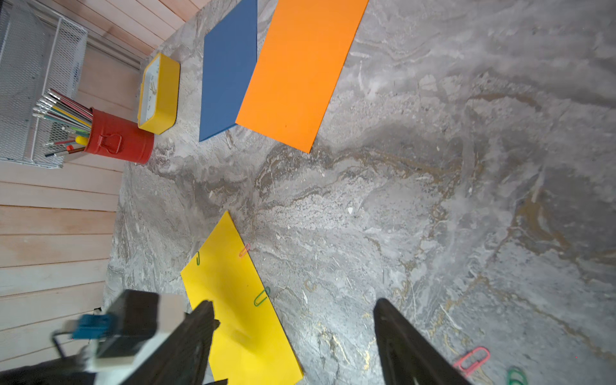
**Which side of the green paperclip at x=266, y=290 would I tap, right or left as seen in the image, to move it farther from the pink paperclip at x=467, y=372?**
right

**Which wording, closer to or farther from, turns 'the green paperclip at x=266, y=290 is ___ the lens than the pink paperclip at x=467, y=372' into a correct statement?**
farther from

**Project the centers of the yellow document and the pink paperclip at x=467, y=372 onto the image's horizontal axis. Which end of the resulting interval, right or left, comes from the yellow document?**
left

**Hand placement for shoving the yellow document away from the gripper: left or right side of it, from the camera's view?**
right

